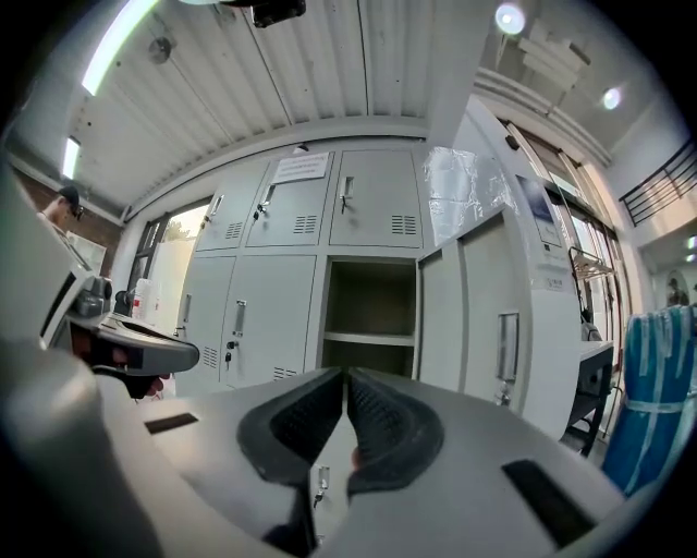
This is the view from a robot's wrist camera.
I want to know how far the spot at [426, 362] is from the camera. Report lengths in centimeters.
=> 33.0 cm
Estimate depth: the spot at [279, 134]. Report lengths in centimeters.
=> 113.0 cm
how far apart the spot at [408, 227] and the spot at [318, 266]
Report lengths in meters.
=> 0.274 m
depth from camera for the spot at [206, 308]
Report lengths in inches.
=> 17.9 in
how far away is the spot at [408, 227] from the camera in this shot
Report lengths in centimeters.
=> 43.4 cm
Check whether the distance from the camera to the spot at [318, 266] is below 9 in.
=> No
